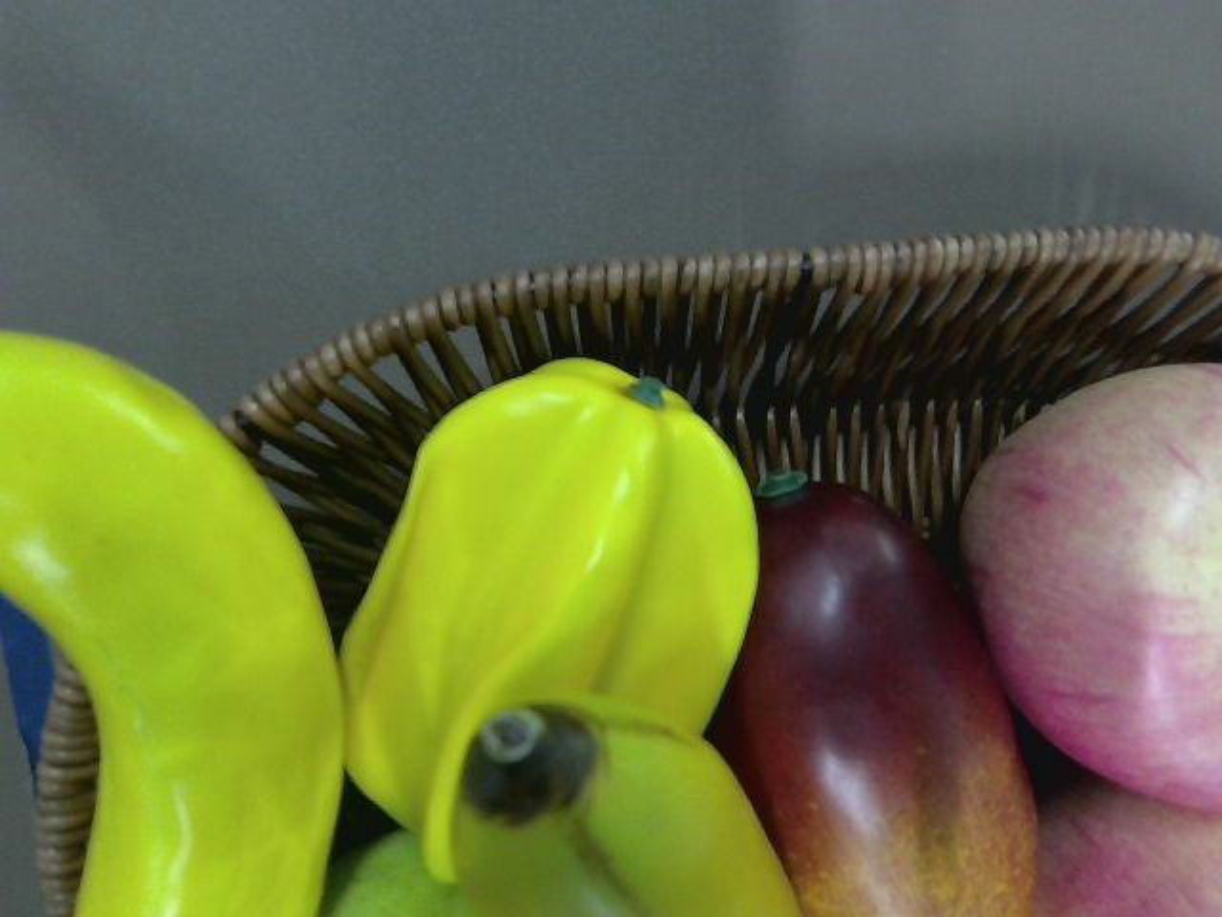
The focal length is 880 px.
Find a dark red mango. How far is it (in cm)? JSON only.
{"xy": [863, 726], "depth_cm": 15.0}
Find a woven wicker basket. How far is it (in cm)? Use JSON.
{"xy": [871, 367], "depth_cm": 19.1}
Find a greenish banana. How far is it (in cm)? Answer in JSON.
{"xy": [596, 810], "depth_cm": 9.6}
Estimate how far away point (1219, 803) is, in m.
0.154
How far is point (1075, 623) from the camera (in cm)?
15.0
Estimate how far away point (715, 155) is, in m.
0.196
